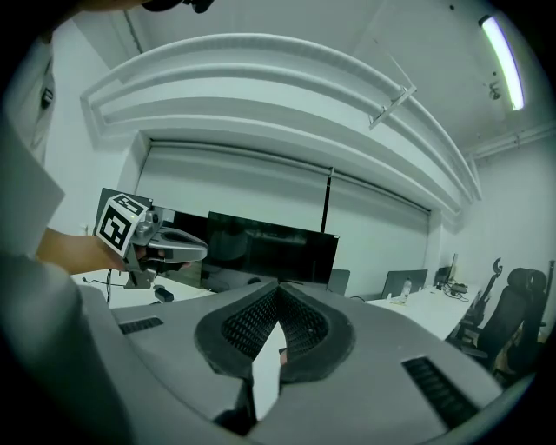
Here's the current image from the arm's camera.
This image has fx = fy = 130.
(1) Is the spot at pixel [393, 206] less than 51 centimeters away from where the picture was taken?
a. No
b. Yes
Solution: a
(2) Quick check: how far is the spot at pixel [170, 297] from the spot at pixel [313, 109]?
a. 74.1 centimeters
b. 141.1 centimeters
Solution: b
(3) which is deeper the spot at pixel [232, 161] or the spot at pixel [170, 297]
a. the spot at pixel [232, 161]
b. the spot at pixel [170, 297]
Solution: a
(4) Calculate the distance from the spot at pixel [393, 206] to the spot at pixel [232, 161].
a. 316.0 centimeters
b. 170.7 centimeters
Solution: b
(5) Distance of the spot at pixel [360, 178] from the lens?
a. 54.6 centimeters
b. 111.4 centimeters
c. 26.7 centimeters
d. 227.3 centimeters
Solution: b
